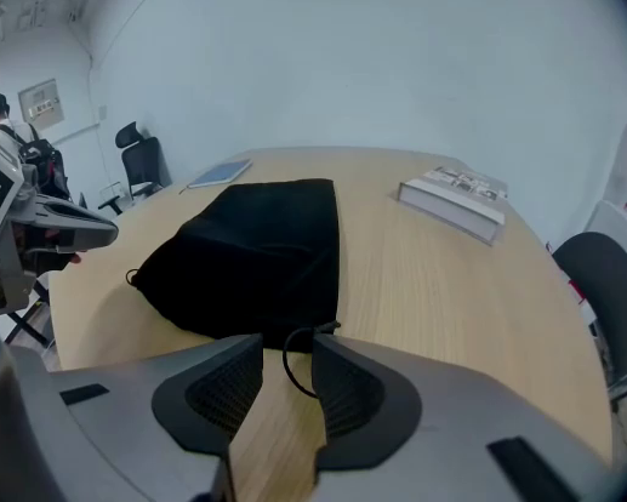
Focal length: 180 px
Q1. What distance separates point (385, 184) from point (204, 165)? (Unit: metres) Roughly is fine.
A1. 1.18 m

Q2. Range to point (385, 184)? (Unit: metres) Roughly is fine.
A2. 0.38 m

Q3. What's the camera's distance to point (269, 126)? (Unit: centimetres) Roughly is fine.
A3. 78 cm

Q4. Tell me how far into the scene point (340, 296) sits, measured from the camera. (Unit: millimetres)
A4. 178 mm

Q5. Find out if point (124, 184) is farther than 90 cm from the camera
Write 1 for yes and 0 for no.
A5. 1

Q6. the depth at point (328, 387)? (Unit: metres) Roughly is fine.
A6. 0.09 m

